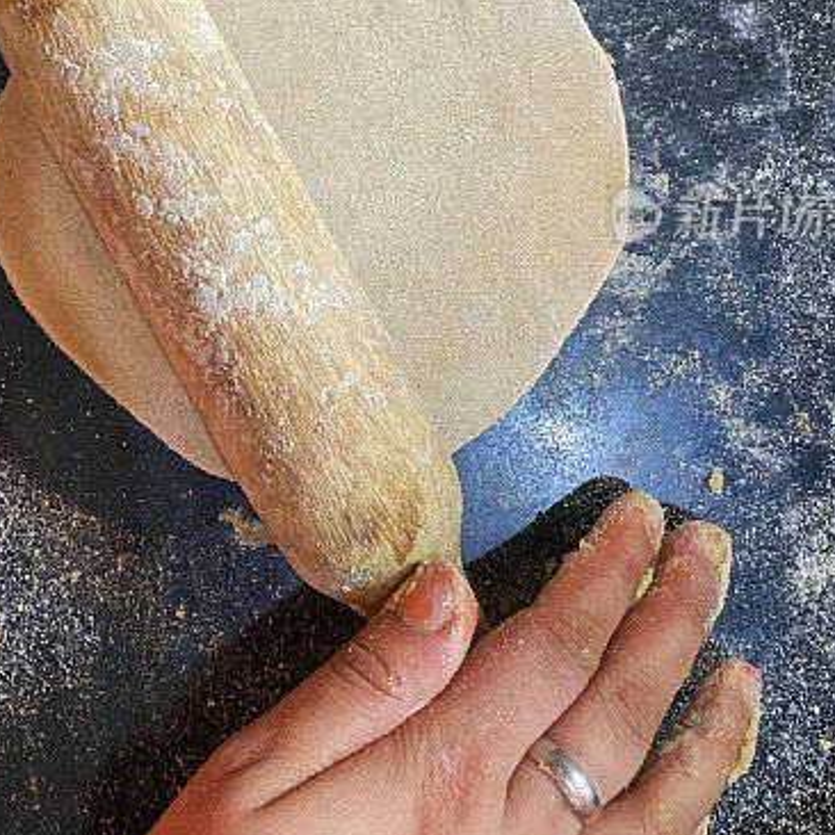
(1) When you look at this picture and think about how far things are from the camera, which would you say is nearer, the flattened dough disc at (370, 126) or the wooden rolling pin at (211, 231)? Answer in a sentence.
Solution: Comparing the flattened dough disc at (370, 126) and the wooden rolling pin at (211, 231), the smaller distance from the camera belongs to the wooden rolling pin.
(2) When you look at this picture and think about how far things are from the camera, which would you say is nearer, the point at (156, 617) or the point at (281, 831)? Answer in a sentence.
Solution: Comparing the point at (156, 617) and the point at (281, 831), the smaller distance from the camera belongs to the point at (281, 831).
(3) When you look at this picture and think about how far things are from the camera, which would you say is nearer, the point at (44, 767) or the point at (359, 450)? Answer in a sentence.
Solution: Comparing the point at (44, 767) and the point at (359, 450), the smaller distance from the camera belongs to the point at (359, 450).
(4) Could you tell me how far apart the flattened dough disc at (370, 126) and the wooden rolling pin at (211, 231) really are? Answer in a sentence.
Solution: distance from the flattened dough disc at (370, 126) to the wooden rolling pin at (211, 231) is roughly 8.0 centimeters
